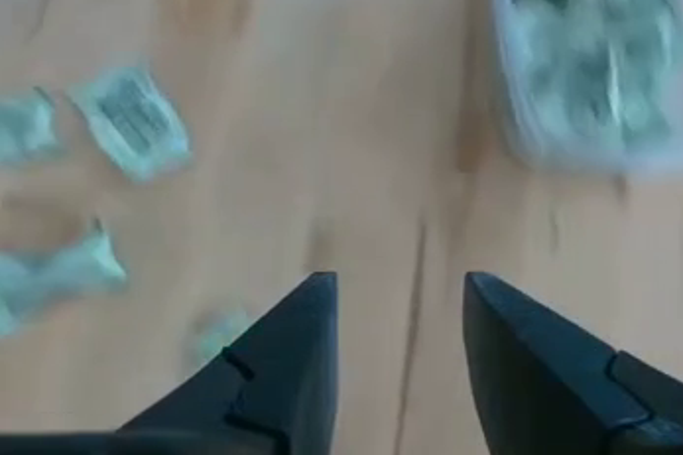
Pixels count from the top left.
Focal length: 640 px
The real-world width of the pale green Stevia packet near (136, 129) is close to 32 millimeters.
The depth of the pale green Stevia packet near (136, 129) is 259 millimeters.
